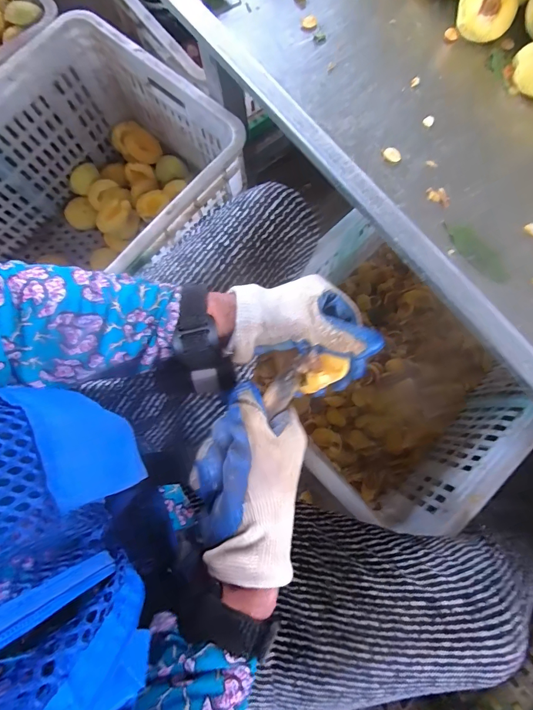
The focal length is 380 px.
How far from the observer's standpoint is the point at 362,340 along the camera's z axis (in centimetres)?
30.8

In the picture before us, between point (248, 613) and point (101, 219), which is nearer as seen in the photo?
point (248, 613)

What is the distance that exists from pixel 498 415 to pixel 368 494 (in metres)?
0.234

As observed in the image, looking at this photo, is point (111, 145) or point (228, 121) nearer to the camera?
point (228, 121)

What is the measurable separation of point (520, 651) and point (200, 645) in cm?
26.0

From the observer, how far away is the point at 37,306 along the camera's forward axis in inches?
10.65

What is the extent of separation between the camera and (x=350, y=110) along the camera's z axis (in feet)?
1.259

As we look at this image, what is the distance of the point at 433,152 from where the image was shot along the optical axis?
374 millimetres

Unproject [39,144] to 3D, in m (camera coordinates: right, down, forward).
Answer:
(-0.386, -0.366, 0.665)

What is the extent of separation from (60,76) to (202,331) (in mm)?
607

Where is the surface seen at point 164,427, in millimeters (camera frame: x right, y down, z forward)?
(-104, 74, 417)

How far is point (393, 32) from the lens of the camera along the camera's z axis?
402mm

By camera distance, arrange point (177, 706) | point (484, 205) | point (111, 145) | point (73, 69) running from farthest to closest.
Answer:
point (111, 145)
point (73, 69)
point (484, 205)
point (177, 706)

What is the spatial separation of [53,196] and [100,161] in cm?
11.8

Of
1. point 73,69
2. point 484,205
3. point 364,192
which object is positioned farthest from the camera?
point 73,69

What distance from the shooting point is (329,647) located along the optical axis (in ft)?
1.096

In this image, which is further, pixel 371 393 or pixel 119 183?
pixel 119 183

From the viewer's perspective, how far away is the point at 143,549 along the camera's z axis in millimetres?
337

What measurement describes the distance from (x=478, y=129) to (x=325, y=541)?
0.448 m

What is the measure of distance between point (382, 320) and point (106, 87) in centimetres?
66.5

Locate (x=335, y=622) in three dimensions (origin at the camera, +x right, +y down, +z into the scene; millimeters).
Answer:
(61, 224, 338)

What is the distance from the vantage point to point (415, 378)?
64.3 centimetres

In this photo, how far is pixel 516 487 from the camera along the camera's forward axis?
1.794 feet
